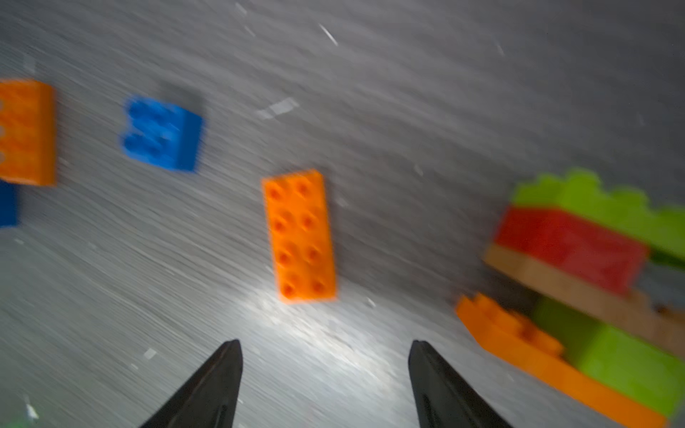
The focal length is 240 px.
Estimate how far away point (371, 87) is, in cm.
12.6
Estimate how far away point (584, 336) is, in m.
0.09
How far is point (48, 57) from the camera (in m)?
0.17
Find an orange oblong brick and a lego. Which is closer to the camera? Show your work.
Orange oblong brick: pixel (507, 335), depth ≈ 9.2 cm
Lego: pixel (293, 192), depth ≈ 12.5 cm
Compare the depths: 9.2 < 12.5
Answer: orange oblong brick
